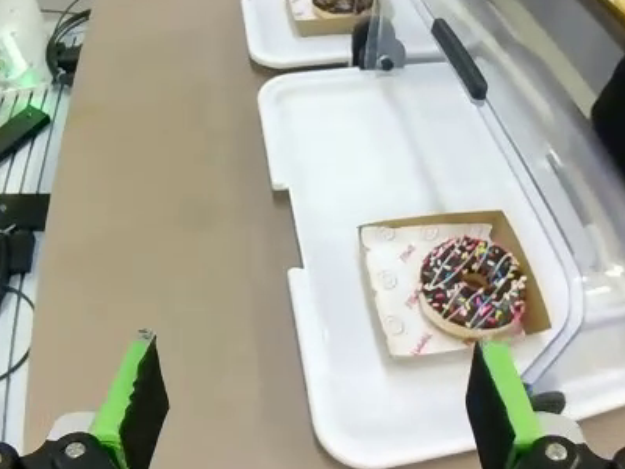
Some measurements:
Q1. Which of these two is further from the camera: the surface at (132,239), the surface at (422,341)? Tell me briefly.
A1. The surface at (132,239), I'd say.

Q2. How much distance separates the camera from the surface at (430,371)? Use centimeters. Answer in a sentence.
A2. I'd estimate 44.4 centimeters.

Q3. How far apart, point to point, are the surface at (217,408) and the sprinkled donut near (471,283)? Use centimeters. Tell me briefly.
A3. About 23.3 centimeters.

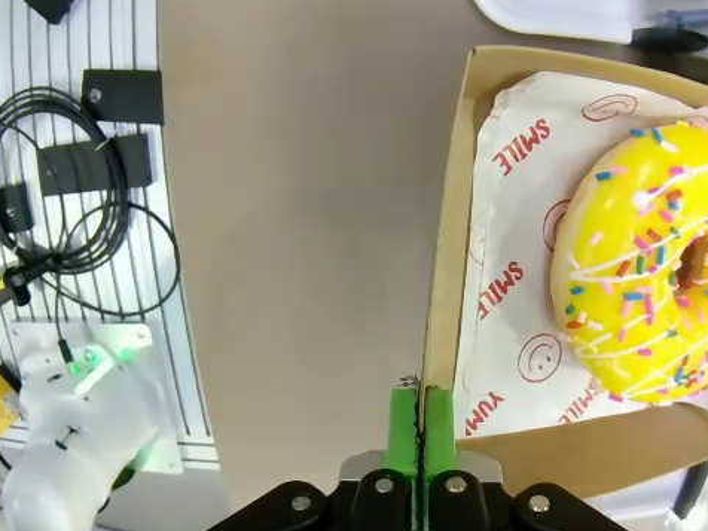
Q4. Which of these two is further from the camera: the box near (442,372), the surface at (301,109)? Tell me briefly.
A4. The surface at (301,109), I'd say.

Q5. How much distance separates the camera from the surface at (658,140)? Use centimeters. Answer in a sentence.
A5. I'd estimate 13.3 centimeters.

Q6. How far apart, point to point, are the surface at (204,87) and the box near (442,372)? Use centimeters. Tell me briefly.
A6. About 34.6 centimeters.

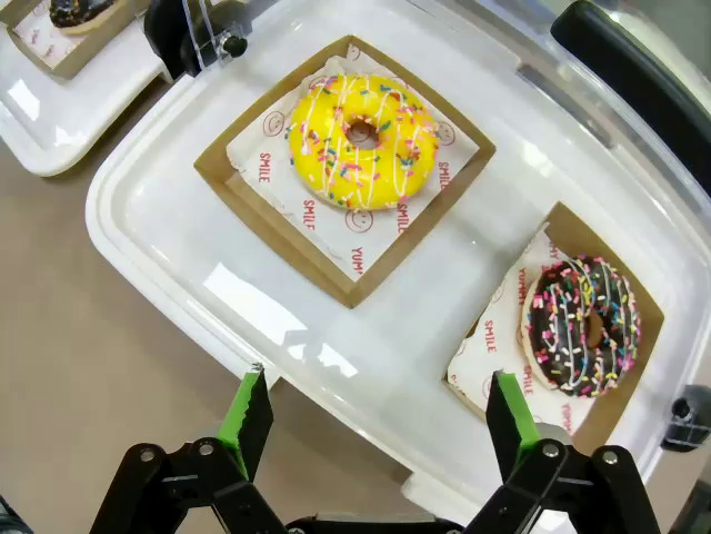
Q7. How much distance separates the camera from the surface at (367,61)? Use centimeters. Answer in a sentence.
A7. I'd estimate 25.2 centimeters.

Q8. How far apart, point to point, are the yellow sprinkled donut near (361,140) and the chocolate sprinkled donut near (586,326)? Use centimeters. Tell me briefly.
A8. About 18.6 centimeters.

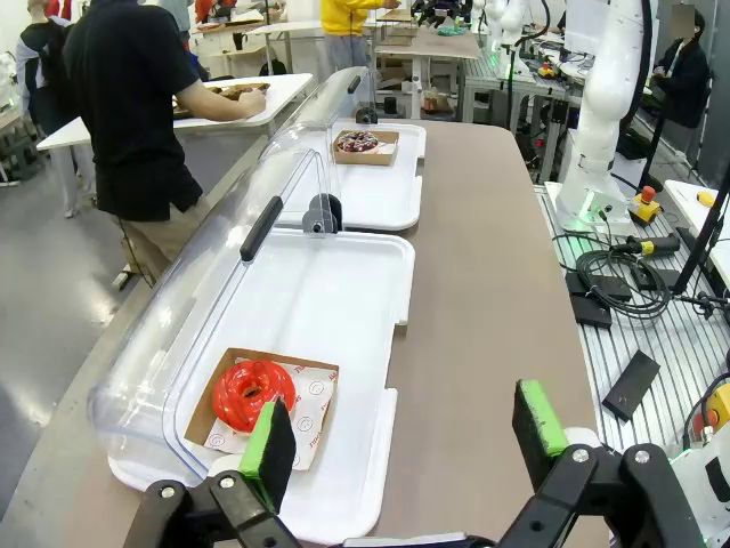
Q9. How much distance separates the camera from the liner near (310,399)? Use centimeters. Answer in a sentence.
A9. I'd estimate 43.9 centimeters.

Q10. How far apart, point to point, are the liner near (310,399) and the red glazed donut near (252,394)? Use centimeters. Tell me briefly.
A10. About 6.5 centimeters.

